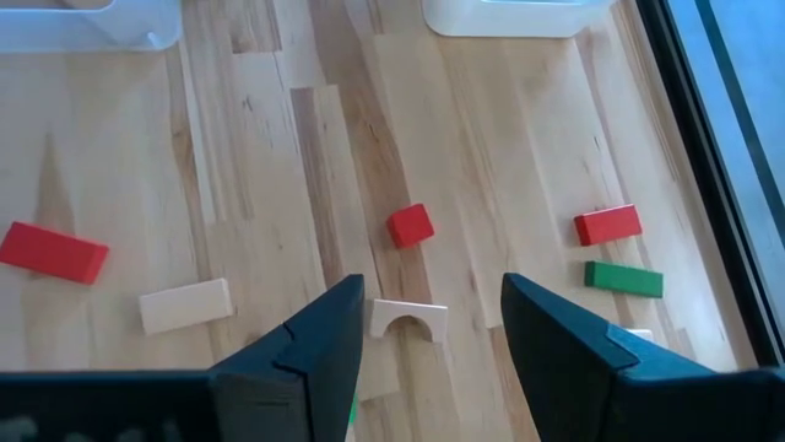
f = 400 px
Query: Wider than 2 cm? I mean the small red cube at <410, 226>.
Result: Yes
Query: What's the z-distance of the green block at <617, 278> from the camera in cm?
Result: 37.7
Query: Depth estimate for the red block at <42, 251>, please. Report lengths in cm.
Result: 28.9
